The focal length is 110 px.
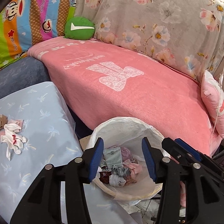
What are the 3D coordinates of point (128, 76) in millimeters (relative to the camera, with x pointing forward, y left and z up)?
(476, -74, 165)

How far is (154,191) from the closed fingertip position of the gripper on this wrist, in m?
0.190

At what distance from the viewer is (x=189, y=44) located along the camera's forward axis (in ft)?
1.677

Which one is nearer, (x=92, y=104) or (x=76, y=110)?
(x=92, y=104)

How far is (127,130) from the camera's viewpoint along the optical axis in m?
0.367

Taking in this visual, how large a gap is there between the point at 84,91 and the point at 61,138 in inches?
8.69

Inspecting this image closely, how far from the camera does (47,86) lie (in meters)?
0.401

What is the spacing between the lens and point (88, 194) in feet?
0.599

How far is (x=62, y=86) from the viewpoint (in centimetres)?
51.5

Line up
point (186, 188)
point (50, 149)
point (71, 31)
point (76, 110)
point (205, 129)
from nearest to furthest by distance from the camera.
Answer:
point (186, 188)
point (50, 149)
point (205, 129)
point (76, 110)
point (71, 31)

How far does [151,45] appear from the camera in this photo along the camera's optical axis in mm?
718

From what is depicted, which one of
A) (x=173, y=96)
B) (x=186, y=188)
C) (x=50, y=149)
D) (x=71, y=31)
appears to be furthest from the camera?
(x=71, y=31)

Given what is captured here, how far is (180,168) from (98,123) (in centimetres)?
40.3

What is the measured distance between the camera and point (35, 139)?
0.794 ft

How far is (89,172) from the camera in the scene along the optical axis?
0.072 meters

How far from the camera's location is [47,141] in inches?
9.82

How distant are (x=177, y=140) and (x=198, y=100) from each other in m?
0.534

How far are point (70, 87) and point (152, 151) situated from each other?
47.1cm

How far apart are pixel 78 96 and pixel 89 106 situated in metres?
0.072

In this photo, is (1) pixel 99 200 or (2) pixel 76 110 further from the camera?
(2) pixel 76 110

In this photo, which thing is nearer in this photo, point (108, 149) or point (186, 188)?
point (186, 188)

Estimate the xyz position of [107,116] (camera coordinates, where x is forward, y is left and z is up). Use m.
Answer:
(0.409, 0.019, -0.018)

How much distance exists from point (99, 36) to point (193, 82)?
1019mm

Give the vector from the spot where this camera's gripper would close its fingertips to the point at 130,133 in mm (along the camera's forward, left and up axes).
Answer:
(246, -53, -44)

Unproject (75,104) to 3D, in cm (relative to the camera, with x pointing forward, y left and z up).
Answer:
(51.4, 18.6, 3.5)

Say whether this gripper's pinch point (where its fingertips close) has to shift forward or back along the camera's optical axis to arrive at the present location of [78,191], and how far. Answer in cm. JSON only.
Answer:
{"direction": "back", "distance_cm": 8.0}

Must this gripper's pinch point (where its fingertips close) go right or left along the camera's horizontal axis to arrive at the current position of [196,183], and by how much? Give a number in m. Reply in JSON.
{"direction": "right", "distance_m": 0.044}
